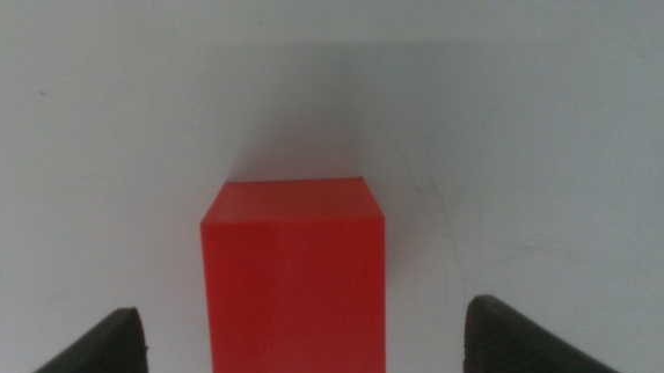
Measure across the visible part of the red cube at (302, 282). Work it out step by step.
Actual span ≈ 4.9 cm
Edge pixels: (205, 285), (384, 280)
Apparent span = √((384 − 205)² + (285 − 280)²) = 179 px
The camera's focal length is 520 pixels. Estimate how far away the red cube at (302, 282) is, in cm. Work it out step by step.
Depth = focal length × actual span ÷ apparent span = 520 × 4.9 ÷ 179 = 14.2 cm
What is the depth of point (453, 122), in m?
0.179
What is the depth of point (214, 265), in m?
0.143
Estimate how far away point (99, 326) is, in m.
0.107
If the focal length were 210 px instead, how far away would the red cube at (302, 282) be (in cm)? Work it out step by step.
Depth = focal length × actual span ÷ apparent span = 210 × 4.9 ÷ 179 = 5.7 cm
